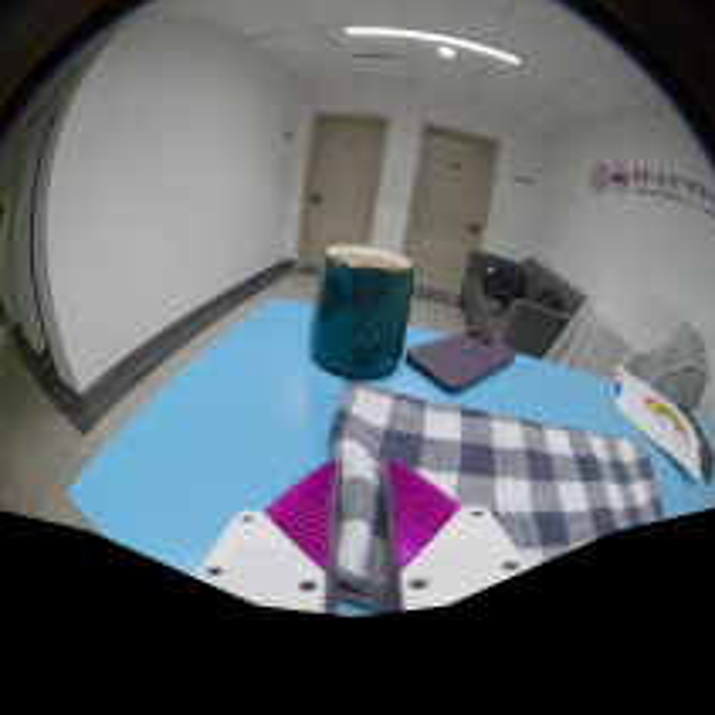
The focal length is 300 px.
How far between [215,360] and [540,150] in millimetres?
4052

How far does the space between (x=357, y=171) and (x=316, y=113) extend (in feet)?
3.203

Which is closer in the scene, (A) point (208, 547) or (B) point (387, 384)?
(A) point (208, 547)

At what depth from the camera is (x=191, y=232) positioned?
1866mm

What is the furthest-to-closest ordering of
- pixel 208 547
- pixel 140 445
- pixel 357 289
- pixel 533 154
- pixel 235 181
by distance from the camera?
pixel 533 154 → pixel 235 181 → pixel 357 289 → pixel 140 445 → pixel 208 547

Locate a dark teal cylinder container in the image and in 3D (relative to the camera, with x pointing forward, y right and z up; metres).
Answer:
(364, 310), at (0.265, 0.006, 0.043)

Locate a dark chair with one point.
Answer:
(509,299)

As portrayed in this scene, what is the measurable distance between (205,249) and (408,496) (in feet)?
8.372

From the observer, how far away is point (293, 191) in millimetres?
3280

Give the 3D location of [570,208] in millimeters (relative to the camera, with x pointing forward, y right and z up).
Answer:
(2029, 2105, 1433)

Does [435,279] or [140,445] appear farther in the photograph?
[435,279]

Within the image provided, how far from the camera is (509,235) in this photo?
118.64 inches

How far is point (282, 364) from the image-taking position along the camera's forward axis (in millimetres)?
308

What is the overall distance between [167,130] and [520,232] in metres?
3.684

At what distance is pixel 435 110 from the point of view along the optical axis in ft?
8.030

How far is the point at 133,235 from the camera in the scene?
4.263 feet

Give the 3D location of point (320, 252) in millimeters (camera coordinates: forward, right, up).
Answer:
(3753, -493, 1393)

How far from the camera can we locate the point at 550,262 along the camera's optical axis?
98.03 inches

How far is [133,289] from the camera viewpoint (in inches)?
57.33

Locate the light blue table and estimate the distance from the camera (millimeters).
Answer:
(211, 428), 215 millimeters
